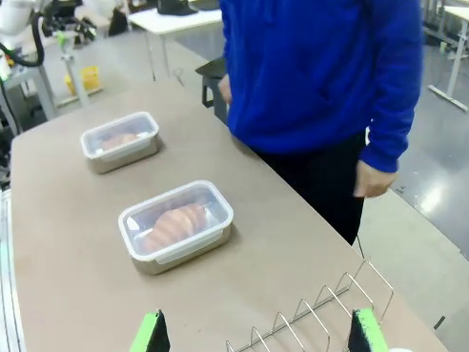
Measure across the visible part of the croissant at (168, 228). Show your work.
Actual size ≈ 12.7 cm
Opposite edges: (145, 238), (204, 213)
Apparent size = √((204 − 145)² + (238 − 213)²) = 64 px
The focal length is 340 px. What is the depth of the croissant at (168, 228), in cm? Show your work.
Depth = focal length × actual size / apparent size = 340 × 12.7 / 64 = 67.5 cm
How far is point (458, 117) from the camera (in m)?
2.50
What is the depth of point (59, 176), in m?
0.80
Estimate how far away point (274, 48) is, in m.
0.57
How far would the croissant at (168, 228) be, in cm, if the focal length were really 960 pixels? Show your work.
Depth = focal length × actual size / apparent size = 960 × 12.7 / 64 = 190.5 cm
